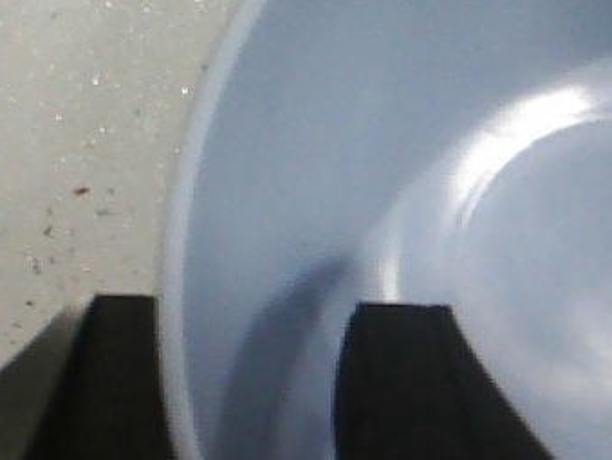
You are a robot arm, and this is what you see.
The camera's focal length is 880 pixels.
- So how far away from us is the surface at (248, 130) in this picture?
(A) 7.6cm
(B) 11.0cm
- B
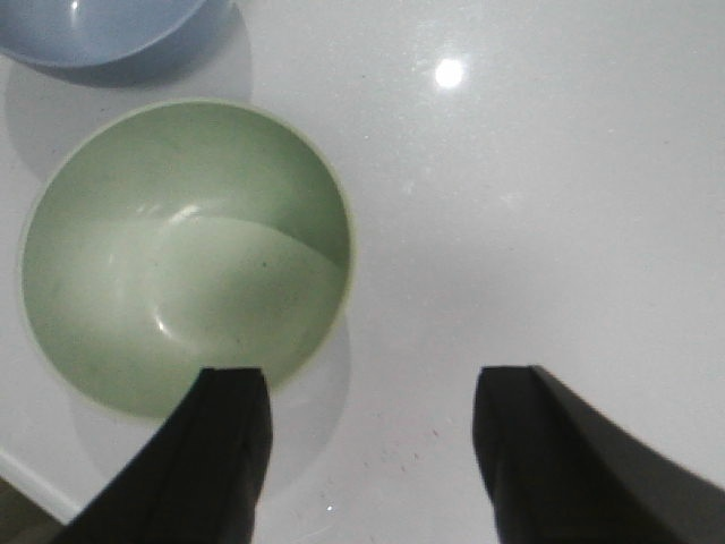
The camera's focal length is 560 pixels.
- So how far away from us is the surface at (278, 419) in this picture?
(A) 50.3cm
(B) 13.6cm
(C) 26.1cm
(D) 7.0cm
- C
